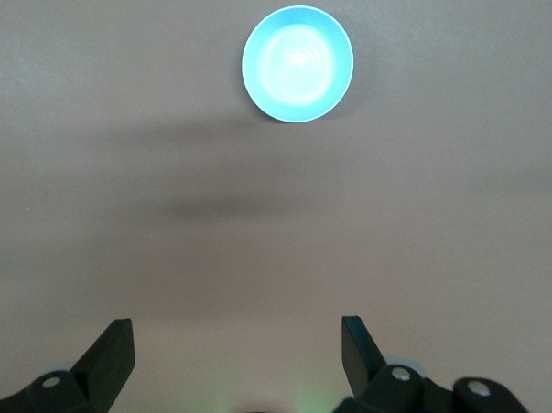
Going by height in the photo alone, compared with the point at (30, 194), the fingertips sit lower.
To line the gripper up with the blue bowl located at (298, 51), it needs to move 5.7 cm right.
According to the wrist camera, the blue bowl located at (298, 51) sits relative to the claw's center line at 19.8 cm up.
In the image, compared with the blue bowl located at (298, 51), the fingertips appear lower.
